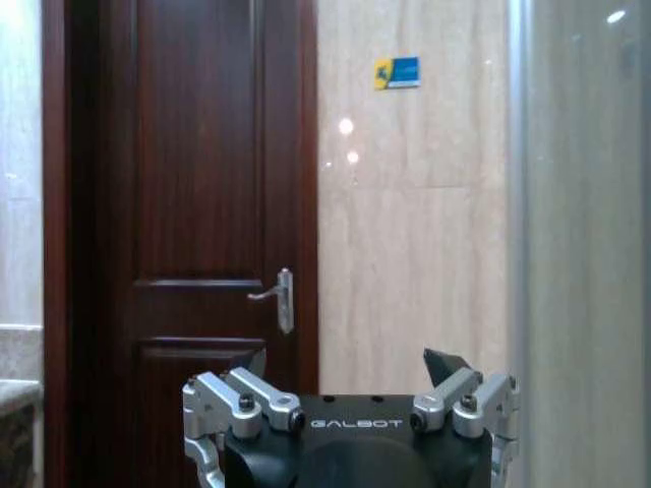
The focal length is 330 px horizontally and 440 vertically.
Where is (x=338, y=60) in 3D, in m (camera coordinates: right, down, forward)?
(0.027, -0.390, 0.916)

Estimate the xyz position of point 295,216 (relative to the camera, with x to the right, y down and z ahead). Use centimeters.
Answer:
(-10.1, -7.3, 101.4)

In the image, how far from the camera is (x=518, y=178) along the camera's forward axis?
2.803ft

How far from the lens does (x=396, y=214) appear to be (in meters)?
0.90

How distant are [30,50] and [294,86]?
0.81 meters

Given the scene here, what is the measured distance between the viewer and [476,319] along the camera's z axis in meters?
0.88

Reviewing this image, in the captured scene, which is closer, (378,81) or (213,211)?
(378,81)

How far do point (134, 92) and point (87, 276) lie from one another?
464 mm

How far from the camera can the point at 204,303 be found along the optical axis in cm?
104.0

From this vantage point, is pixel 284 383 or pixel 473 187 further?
pixel 284 383

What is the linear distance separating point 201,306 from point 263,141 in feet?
1.43

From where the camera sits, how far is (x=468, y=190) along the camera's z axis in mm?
883

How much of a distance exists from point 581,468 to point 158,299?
123.5cm

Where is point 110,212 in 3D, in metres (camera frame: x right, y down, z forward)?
(-0.707, -0.084, 1.064)

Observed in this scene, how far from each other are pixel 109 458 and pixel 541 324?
1.33m

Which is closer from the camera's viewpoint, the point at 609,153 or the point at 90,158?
the point at 609,153

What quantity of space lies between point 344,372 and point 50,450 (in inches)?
34.45

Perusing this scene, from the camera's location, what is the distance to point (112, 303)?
1061 mm

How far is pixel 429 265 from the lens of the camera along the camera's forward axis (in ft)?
2.92

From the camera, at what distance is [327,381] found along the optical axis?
90.4cm

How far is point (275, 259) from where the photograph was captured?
1021mm
